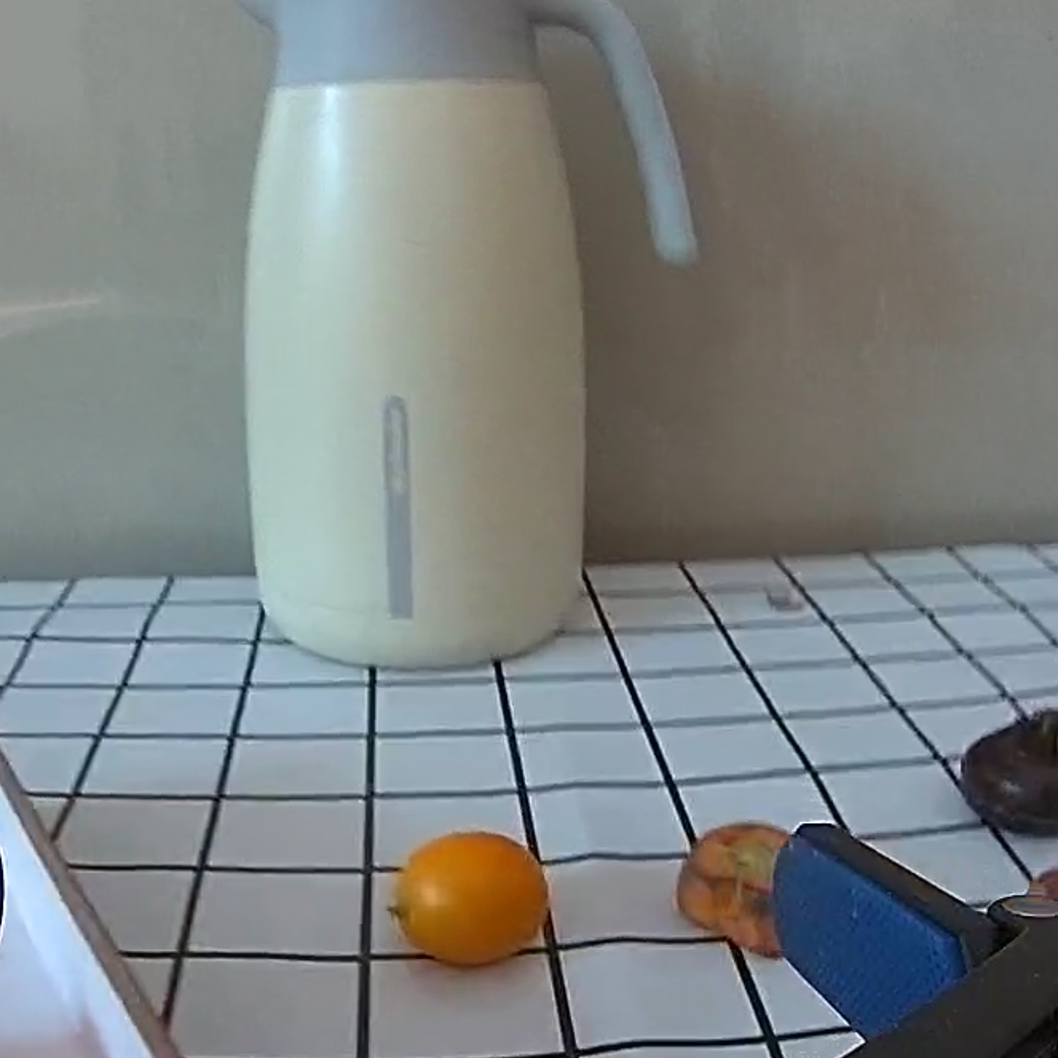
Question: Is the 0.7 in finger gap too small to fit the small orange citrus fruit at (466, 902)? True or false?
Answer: True

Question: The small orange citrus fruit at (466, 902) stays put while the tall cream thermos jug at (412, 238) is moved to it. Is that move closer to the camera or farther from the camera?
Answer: Closer

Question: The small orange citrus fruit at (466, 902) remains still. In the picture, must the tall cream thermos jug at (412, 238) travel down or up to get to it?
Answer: Down

